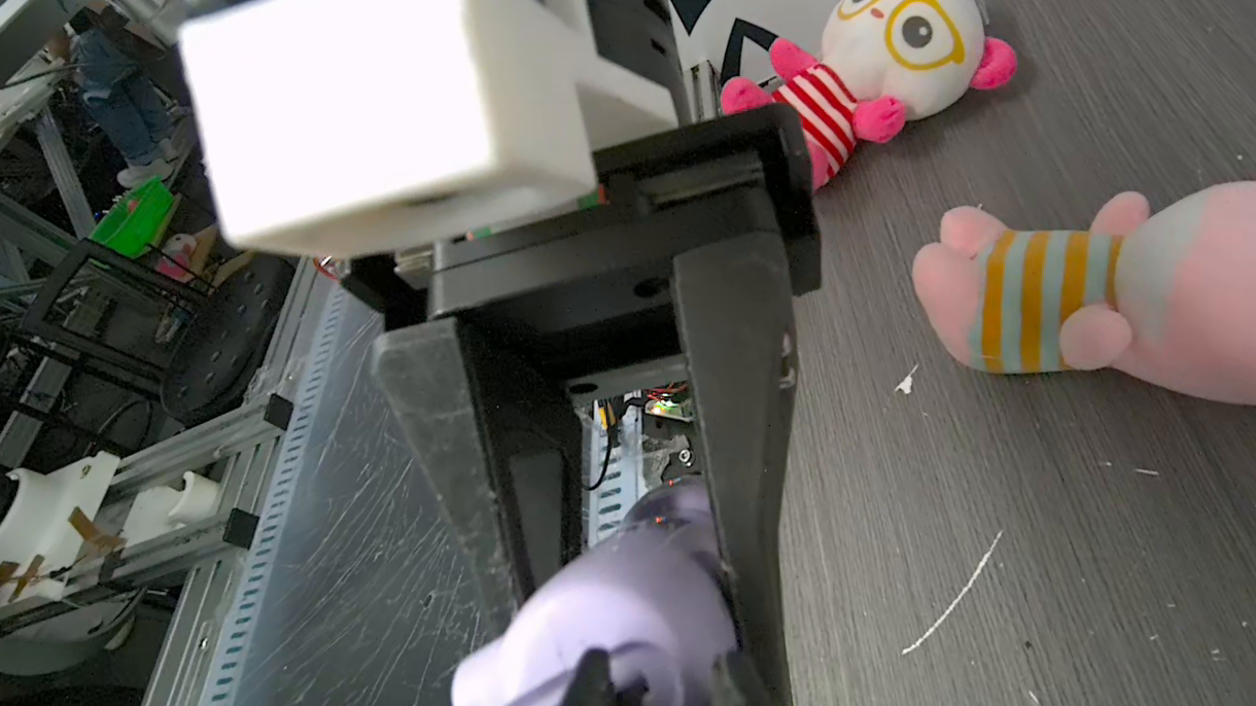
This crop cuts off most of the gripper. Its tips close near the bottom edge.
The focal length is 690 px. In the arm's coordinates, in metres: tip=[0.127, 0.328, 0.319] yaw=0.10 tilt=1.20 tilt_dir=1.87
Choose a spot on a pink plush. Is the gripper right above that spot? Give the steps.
Pink plush: pixel (1232, 296)
Going straight down, the gripper lands at: (690, 686)
Gap right in the image ≈ 0.153 m
Gap up in the image ≈ 0.164 m
Image right, in the arm's axes = (cos(yaw), sin(yaw)) = (cos(0.10), sin(0.10)) = (0.995, 0.100)
Image up, in the arm's axes = (-sin(yaw), cos(yaw)) = (-0.100, 0.995)
Move = gap right * image right + gap up * image up = 0.153 * (0.995, 0.100) + 0.164 * (-0.100, 0.995) = (0.136, 0.178) m
Target = tip + move = (0.127, 0.328) + (0.136, 0.178) = (0.263, 0.506) m
Distance to move = sqrt(0.136^2 + 0.178^2) = 0.224 m
Lined up (within 0.02 m)? 0.224 >= 0.02, so no
